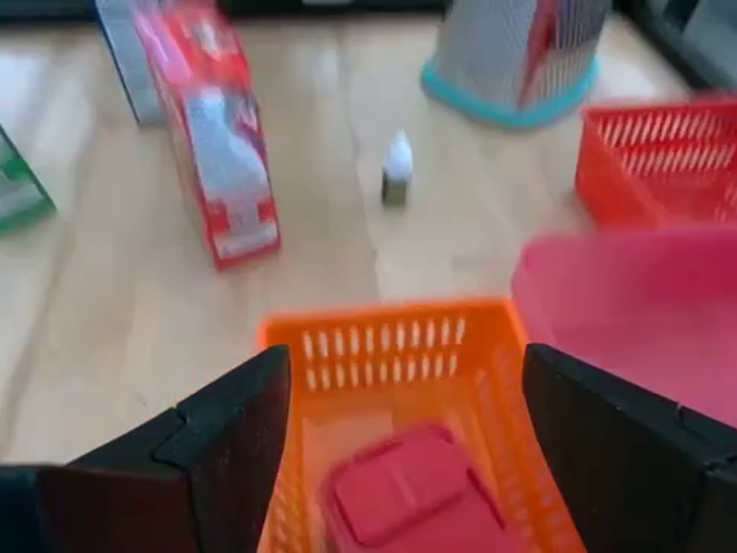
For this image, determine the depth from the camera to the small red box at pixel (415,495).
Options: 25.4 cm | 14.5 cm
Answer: 14.5 cm
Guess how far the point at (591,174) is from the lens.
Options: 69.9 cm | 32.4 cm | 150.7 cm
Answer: 32.4 cm
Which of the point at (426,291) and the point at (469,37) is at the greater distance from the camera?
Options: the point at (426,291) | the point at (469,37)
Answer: the point at (469,37)
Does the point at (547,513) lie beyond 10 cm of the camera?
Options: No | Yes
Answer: Yes
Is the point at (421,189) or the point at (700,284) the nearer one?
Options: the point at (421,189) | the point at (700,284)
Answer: the point at (700,284)
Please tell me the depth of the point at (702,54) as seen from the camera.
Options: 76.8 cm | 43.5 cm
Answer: 43.5 cm
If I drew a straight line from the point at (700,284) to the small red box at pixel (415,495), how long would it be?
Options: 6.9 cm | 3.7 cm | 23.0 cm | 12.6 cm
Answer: 23.0 cm
